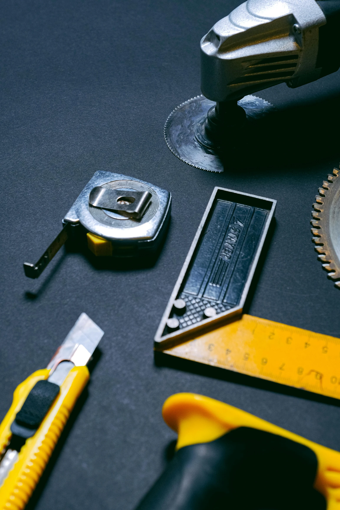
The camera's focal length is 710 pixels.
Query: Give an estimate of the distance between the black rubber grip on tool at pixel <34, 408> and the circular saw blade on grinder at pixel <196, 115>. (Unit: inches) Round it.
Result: ~10in
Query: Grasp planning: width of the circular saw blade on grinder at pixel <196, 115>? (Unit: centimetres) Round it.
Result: ~8cm
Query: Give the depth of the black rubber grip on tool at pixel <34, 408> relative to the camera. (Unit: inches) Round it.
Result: ~15in
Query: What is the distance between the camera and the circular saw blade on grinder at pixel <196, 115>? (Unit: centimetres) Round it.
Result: ~53cm
